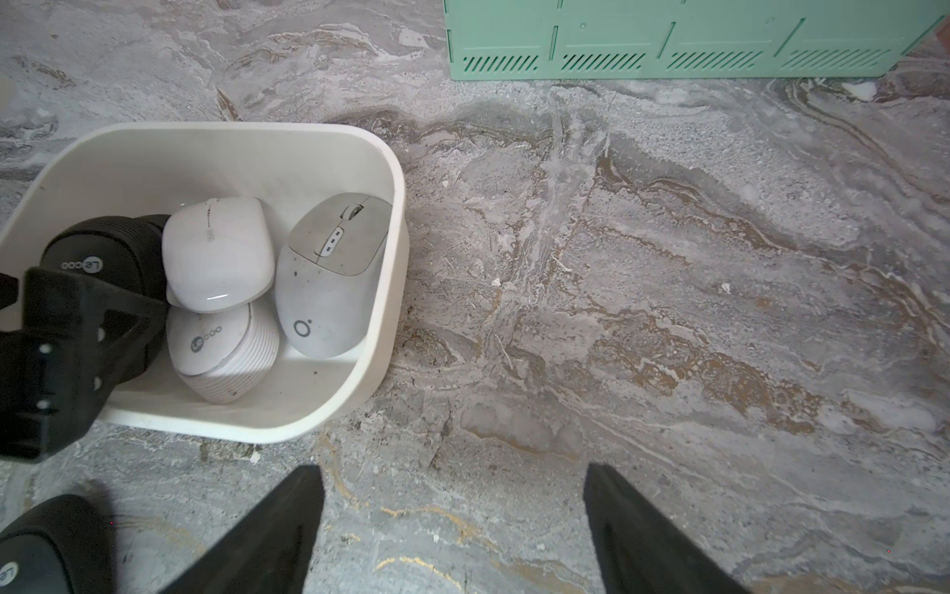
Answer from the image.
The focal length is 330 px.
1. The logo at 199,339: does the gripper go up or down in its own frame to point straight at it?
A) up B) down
B
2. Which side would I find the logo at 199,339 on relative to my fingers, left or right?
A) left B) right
A
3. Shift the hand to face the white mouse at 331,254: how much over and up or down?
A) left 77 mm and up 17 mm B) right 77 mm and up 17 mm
A
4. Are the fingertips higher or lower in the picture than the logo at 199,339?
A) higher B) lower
B
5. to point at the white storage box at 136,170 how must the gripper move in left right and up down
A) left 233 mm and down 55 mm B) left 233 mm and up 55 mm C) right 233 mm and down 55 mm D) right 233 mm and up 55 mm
B
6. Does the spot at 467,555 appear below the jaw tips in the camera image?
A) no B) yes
B
